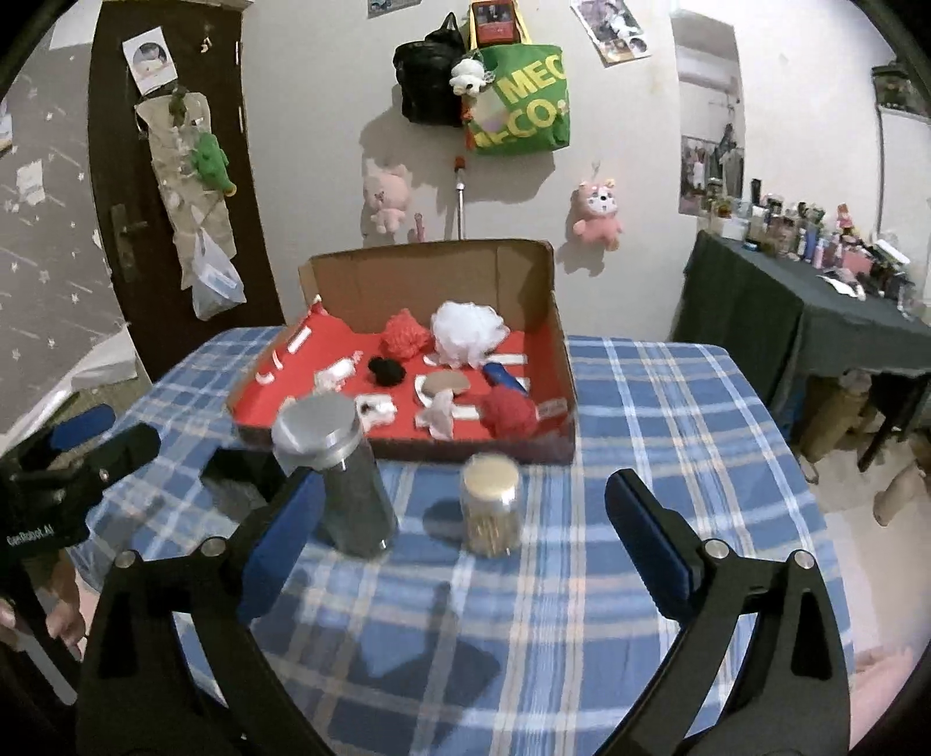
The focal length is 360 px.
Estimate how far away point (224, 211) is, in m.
1.10
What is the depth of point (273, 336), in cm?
60.5
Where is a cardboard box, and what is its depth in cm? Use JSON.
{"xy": [363, 287], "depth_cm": 52.2}
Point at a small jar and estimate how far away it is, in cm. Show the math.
Location: (489, 484)
Edge pixels: (461, 505), (522, 504)
Size in the image = sqrt((522 - 461)^2 + (505 - 504)^2) = 61 px
Real size ≈ 3.9 cm
Distance from the camera = focal length * real size / size in the image = 360 * 3.9 / 61 = 23.0 cm
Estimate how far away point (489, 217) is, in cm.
125.0
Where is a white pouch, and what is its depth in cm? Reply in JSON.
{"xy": [218, 289], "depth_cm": 102.5}
